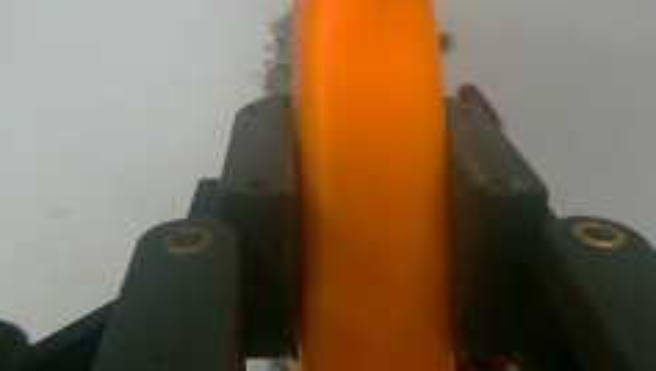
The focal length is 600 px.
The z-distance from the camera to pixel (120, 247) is 0.176 m.
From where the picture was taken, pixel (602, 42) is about 0.148 m away.
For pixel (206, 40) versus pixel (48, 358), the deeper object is pixel (206, 40).
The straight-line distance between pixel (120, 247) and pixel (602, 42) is 0.142 m.
